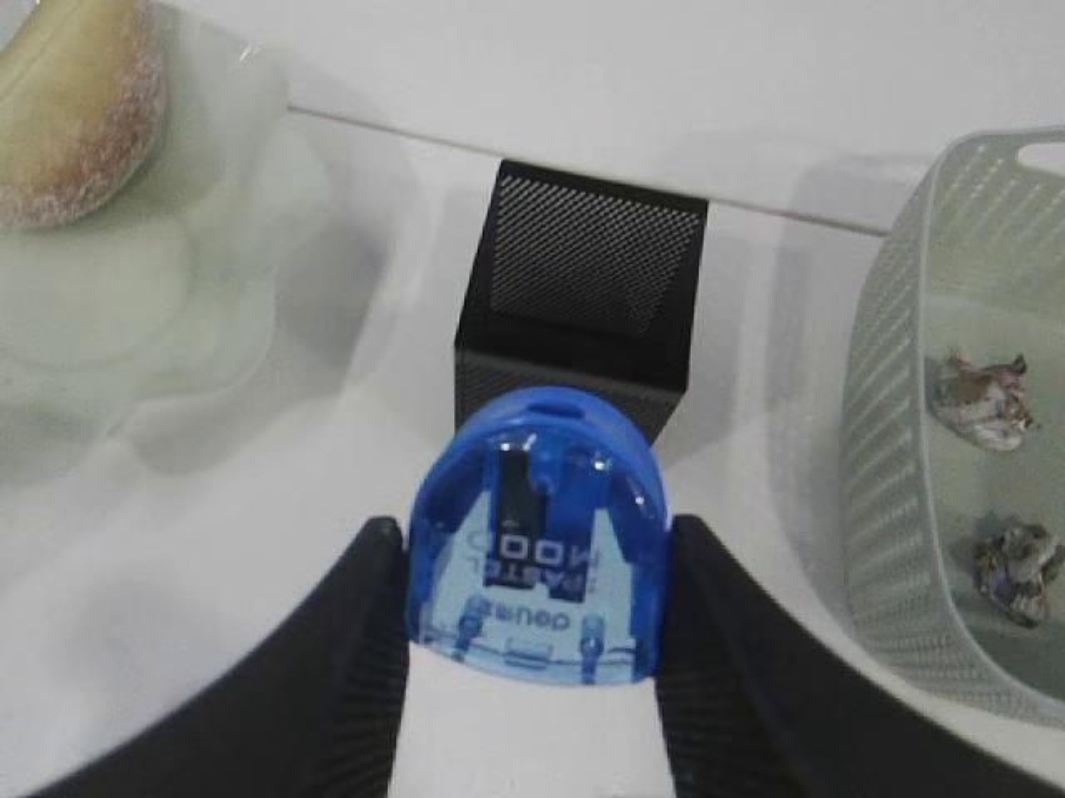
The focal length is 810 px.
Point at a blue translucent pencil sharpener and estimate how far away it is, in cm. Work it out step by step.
Location: (541, 522)
Edge pixels: (533, 681), (545, 388)
Span in the image = √((545 − 533)² + (681 − 388)²) = 293 px
Real span ≈ 4.1 cm
Depth = focal length × real span ÷ span in the image = 810 × 4.1 ÷ 293 = 11.3 cm
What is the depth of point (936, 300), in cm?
38.5
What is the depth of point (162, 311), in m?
0.360
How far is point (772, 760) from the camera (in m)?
0.065
